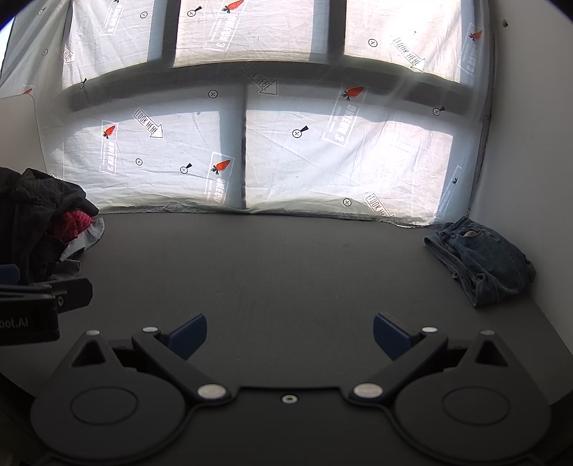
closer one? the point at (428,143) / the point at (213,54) point at (213,54)
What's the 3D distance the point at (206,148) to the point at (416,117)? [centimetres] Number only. 70.5
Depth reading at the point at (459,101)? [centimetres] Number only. 68.8
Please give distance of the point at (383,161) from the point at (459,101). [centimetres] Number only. 37.9
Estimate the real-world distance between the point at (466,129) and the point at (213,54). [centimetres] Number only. 89.4
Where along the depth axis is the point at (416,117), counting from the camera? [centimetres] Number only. 74.0
